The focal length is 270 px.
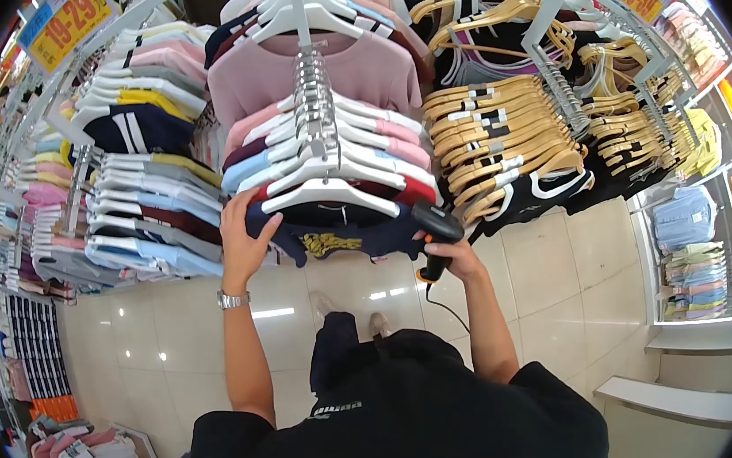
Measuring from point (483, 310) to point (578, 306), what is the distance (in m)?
1.536

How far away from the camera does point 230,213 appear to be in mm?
422

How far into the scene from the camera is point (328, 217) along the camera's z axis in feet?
2.025

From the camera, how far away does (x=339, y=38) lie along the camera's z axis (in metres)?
0.399

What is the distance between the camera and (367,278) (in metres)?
1.359

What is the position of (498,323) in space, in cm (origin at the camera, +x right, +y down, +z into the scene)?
(24.8, 17.4, 44.2)

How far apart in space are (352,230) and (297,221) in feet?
0.421

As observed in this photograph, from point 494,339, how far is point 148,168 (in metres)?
0.827

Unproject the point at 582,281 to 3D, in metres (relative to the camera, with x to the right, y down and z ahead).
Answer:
(1.443, 0.335, 1.360)

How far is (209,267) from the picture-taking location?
0.546 meters

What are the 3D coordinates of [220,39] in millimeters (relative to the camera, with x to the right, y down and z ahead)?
(-291, -384, 389)

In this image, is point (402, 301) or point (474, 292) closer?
point (474, 292)

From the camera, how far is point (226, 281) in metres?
0.401

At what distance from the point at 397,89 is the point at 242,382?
0.615m

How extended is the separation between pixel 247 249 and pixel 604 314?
2.081 meters

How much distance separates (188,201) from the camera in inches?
20.80

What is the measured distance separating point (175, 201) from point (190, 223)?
64 mm

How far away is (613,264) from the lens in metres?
1.303

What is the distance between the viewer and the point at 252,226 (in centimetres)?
42.5
